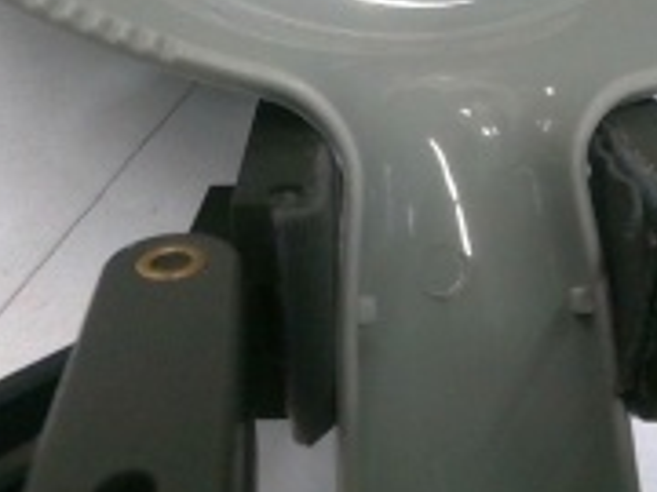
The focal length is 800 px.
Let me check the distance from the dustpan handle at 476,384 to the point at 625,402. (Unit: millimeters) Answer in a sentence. In the real scene, the dustpan handle at 476,384 and the point at 625,402 are separated by 17 mm, point to point.
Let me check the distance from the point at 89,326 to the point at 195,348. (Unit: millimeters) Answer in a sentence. In the real scene, the point at 89,326 and the point at 195,348 are separated by 10 mm, point to point.
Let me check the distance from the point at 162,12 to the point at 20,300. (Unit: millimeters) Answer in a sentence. In the real scene, the point at 162,12 and the point at 20,300 are separated by 45 mm, point to point.
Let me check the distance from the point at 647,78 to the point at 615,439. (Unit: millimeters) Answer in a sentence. In the real scene, the point at 647,78 and the point at 615,439 are separated by 45 mm, point to point.
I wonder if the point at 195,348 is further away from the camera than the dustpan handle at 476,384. No.
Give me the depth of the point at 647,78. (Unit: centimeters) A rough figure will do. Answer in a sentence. In camera coordinates, the point at 647,78 has a depth of 10 cm.
